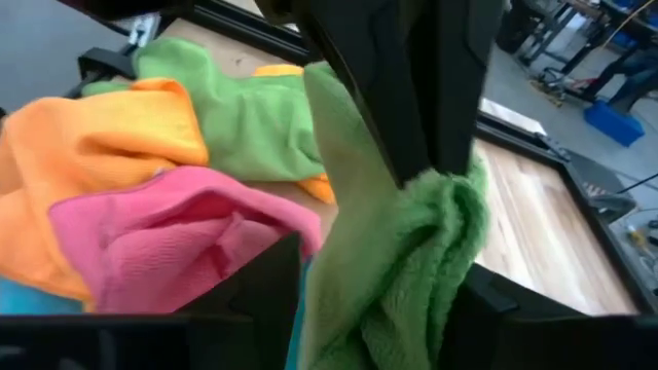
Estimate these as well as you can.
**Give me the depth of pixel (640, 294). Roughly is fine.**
46 cm.

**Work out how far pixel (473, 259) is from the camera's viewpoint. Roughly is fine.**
8 cm.

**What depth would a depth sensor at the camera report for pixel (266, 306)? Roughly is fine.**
7 cm.

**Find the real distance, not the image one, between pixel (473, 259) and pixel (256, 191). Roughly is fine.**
20 cm.

